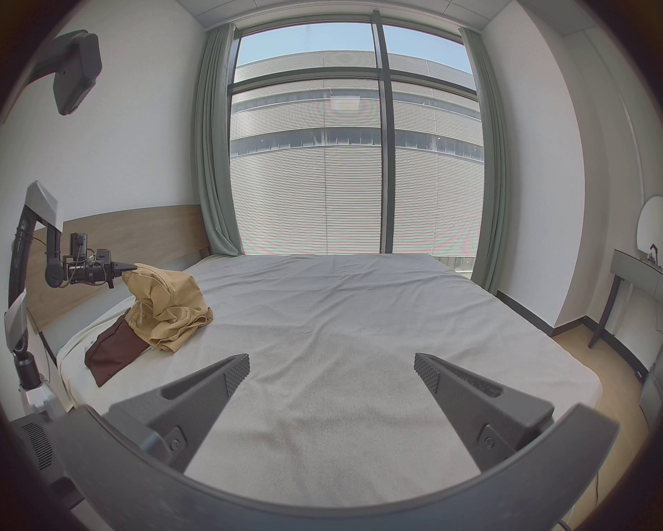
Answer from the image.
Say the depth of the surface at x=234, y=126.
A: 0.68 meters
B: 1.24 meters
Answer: B
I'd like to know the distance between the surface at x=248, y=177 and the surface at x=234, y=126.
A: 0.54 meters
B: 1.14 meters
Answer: A
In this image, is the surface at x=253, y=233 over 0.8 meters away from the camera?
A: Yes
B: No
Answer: A
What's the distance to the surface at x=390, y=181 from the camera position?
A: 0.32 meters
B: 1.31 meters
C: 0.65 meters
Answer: B
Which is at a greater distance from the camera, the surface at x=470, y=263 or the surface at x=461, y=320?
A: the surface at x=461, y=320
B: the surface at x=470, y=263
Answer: B
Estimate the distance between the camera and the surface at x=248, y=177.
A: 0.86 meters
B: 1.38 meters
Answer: B
